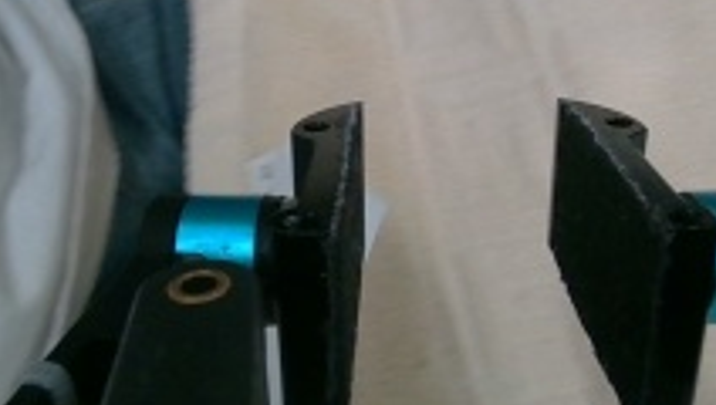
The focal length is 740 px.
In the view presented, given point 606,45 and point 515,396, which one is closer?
point 515,396

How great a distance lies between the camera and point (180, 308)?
0.067 metres

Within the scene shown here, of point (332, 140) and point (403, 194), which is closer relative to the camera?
point (332, 140)

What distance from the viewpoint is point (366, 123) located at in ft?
0.644

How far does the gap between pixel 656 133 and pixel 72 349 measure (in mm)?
161

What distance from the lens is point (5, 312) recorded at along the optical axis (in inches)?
9.14

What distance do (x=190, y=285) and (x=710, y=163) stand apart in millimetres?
154

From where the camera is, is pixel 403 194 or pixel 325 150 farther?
pixel 403 194

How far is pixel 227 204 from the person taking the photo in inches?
3.17

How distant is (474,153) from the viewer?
0.618 ft

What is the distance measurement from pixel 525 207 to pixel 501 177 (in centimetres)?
1.0

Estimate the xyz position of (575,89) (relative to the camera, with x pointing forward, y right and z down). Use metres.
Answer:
(0.199, 0.060, -0.031)

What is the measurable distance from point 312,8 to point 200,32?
3.4 cm

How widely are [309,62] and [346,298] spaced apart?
0.135 meters

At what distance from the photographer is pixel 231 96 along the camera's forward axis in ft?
0.668

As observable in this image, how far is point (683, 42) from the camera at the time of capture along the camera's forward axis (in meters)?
0.206

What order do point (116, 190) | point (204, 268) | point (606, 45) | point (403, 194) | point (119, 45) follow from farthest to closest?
1. point (119, 45)
2. point (116, 190)
3. point (606, 45)
4. point (403, 194)
5. point (204, 268)

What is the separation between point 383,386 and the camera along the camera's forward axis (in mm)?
156

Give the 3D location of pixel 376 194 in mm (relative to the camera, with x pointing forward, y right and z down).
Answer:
(183, 5, -2)

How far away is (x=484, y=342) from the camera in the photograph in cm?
16.0

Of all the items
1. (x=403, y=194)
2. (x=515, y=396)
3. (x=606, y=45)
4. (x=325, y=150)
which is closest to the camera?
(x=325, y=150)

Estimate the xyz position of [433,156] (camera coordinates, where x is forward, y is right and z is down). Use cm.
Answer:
(18.9, 2.0, -1.2)

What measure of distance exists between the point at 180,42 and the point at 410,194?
205 millimetres
